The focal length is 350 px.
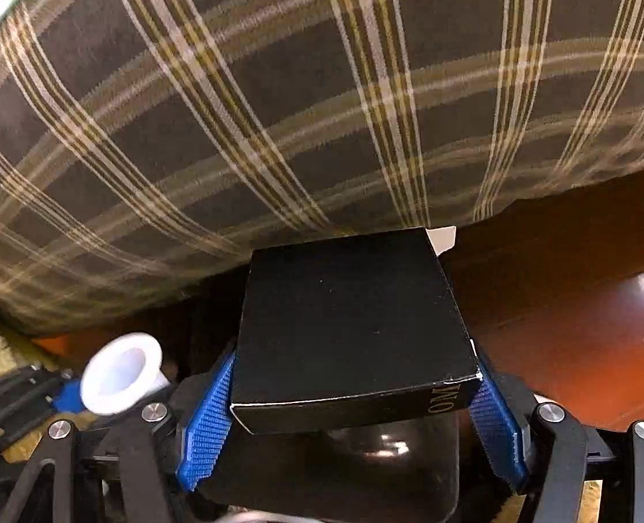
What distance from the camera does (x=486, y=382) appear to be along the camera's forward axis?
0.09 m

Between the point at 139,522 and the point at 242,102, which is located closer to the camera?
the point at 139,522

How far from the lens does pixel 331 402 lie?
0.289 ft

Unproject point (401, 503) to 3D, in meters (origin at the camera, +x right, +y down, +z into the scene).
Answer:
(0.046, 0.150, 0.178)

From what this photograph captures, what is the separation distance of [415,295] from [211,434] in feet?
0.24

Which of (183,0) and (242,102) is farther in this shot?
(242,102)

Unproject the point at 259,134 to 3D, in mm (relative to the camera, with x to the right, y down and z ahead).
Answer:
(-16, -32, 85)

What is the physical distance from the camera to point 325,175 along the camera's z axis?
0.10 meters

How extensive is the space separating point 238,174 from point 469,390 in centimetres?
8.9

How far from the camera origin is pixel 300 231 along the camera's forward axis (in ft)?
0.44

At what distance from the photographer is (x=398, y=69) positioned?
73mm

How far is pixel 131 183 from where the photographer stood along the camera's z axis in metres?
0.09

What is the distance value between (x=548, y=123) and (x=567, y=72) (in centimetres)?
2.3

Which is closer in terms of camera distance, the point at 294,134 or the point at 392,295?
the point at 294,134

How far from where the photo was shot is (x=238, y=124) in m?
0.08

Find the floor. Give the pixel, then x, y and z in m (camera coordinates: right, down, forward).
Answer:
(638, 302), at (0.409, 0.057, 0.321)

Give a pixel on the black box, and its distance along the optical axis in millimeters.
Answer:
(351, 330), 104 millimeters

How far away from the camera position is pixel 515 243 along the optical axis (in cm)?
39.1

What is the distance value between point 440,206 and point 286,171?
73mm
